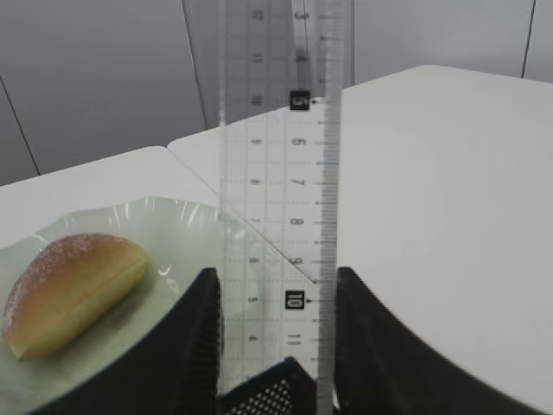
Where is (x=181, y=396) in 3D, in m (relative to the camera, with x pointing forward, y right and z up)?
(0.065, -0.015, -0.031)

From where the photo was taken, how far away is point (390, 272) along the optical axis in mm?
352

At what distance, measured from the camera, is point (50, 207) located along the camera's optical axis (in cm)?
53.1

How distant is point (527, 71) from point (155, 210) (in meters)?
0.743

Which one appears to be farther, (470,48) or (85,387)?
(470,48)

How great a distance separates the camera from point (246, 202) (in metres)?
0.110

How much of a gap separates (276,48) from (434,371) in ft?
0.259

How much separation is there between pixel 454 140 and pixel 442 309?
32.7 centimetres

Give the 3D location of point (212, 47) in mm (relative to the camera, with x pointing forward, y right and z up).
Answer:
(1087, -169, 367)

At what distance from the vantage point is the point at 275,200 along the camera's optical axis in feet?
0.359

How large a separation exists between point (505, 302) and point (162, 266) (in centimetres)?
27.6

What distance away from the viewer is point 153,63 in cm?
104.7

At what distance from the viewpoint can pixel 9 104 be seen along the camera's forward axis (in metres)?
0.956

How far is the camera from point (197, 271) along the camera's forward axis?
362 millimetres

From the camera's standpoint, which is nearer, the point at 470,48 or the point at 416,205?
the point at 416,205

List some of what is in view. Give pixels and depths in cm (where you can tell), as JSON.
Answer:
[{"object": "bread", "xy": [68, 289], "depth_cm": 29.4}, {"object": "black mesh pen holder", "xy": [269, 393]}, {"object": "clear ruler", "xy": [278, 173]}, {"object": "green wavy plate", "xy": [173, 225], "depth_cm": 38.2}]

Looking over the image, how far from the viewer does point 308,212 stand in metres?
0.108

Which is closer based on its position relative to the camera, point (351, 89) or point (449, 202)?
point (449, 202)
